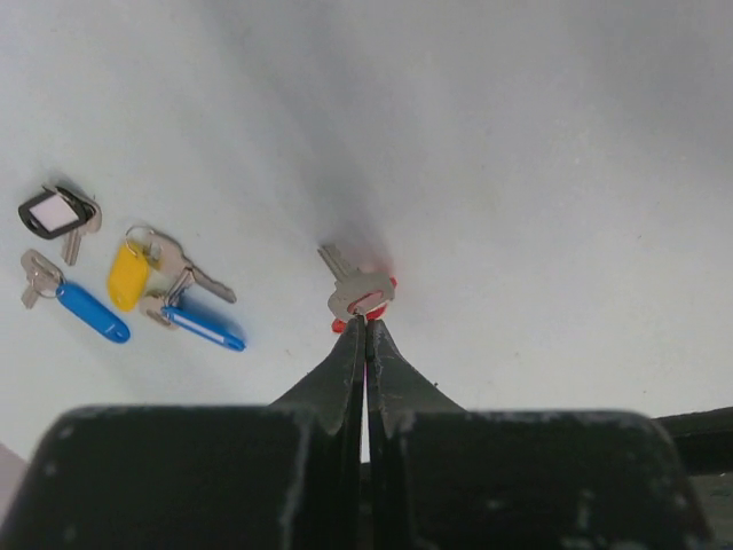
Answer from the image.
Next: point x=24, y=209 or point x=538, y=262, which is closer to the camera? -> point x=538, y=262
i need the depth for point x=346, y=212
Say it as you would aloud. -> nineteen centimetres
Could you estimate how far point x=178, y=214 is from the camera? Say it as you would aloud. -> twenty-one centimetres
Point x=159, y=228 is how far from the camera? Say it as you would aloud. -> twenty-two centimetres
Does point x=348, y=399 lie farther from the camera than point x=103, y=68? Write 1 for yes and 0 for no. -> 0
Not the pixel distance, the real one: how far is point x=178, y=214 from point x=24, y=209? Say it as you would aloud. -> nine centimetres
